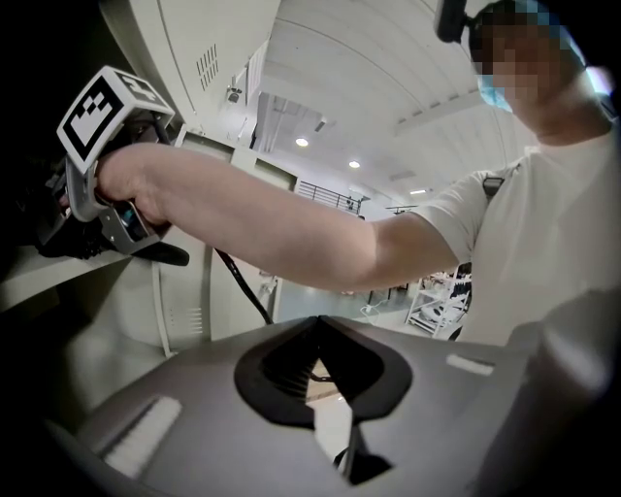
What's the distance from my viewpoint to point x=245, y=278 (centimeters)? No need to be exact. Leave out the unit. 30
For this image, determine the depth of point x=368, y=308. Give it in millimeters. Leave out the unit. 2105
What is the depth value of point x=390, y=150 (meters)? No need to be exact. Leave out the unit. 1.75
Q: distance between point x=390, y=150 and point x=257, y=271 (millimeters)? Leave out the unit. 2401
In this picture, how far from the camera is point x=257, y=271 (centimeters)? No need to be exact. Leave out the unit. 31
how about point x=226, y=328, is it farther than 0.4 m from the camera Nope
